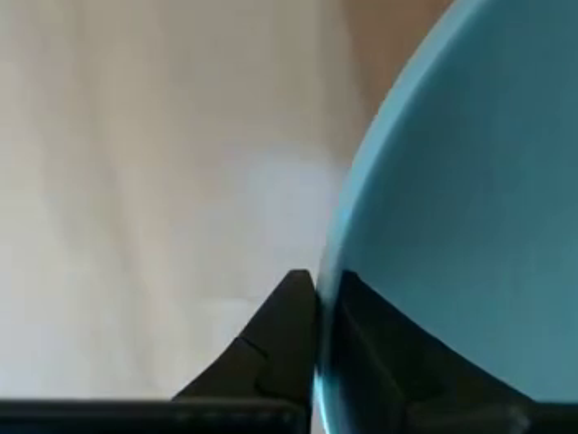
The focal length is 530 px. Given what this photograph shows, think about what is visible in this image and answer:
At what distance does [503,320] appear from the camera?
0.127 m

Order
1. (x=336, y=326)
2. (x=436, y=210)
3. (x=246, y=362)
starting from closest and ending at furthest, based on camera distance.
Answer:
(x=246, y=362) → (x=336, y=326) → (x=436, y=210)

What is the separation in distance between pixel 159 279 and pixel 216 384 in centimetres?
11.7

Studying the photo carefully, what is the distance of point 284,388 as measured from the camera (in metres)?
0.061

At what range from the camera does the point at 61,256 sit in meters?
0.175

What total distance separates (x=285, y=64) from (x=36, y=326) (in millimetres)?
128

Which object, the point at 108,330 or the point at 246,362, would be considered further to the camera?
the point at 108,330

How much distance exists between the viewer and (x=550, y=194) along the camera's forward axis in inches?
4.65

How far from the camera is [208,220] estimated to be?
0.163 metres

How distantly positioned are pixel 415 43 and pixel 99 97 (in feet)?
0.295

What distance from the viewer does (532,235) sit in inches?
4.77

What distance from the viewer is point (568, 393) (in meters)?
0.138

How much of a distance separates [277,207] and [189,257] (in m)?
0.034

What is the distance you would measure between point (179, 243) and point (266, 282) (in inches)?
1.19

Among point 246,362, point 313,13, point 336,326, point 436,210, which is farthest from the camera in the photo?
point 313,13

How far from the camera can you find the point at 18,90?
154mm

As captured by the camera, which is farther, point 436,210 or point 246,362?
point 436,210

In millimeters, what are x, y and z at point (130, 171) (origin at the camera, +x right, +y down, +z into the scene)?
(-48, -14, 160)

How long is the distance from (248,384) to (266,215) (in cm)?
10.0

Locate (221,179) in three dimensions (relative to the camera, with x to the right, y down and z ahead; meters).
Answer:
(-0.020, -0.011, 0.157)

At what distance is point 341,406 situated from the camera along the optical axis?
0.089m

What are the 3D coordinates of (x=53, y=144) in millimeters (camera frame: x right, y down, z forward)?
(-72, -22, 160)
